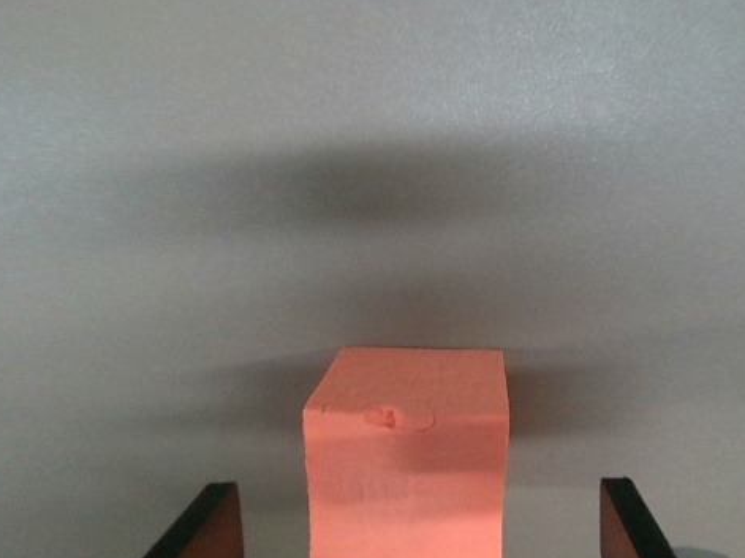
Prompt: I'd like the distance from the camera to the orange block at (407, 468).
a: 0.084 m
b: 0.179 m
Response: b

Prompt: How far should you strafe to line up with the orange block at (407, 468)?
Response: Left 0.005 m.

